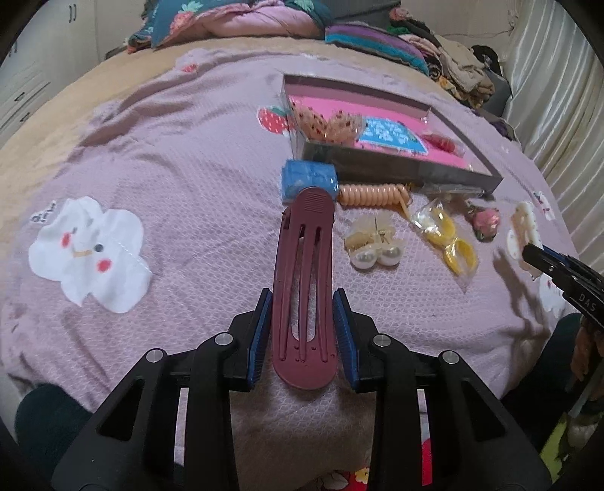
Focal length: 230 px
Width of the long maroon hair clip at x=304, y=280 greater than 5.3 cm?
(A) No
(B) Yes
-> A
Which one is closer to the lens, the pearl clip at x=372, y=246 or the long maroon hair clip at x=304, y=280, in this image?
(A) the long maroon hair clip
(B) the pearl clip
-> A
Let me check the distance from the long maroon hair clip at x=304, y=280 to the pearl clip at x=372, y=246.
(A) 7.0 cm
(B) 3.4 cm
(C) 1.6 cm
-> A
